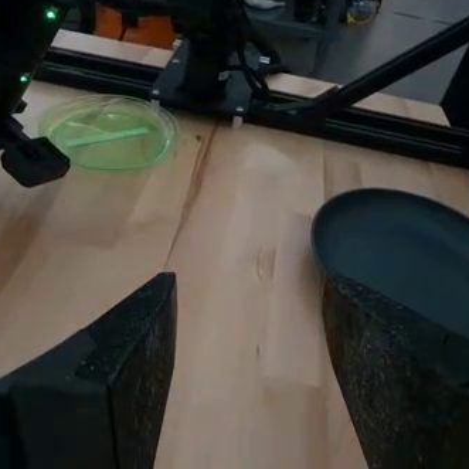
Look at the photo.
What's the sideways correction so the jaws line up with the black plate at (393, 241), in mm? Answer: Roughly 163 mm right.
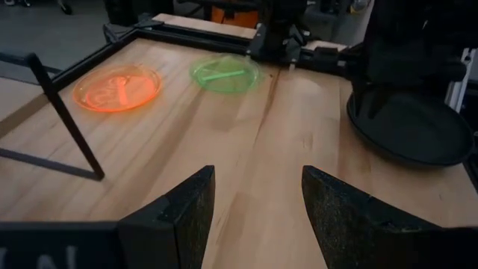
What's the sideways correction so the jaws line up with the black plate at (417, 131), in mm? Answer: Roughly 300 mm right.
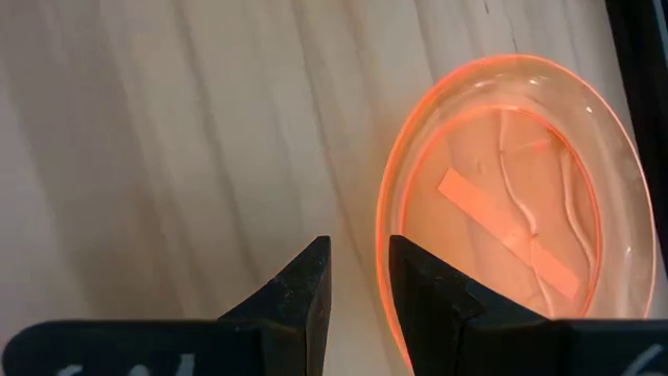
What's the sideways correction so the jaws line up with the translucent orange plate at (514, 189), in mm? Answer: Roughly 78 mm right.
